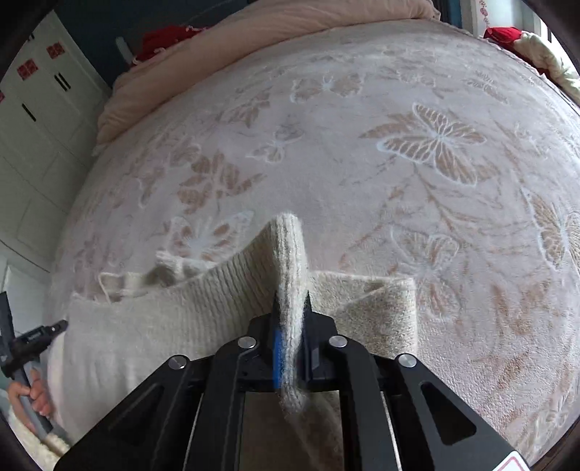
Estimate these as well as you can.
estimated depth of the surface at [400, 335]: 10.7 cm
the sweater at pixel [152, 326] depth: 16.4 cm
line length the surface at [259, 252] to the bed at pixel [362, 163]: 12.8 cm
